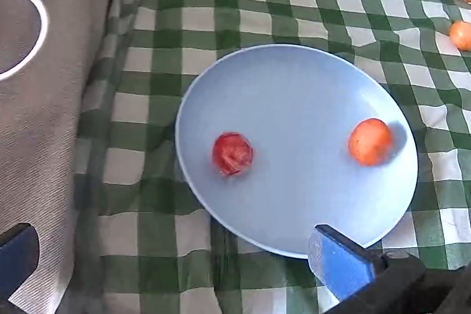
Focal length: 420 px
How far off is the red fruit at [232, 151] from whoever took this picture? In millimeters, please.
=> About 300 millimeters.
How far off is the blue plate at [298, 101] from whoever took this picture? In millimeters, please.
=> About 352 millimeters.
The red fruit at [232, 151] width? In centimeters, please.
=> About 2.9 centimeters.
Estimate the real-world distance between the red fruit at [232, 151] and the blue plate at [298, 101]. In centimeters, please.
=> About 9.3 centimeters.
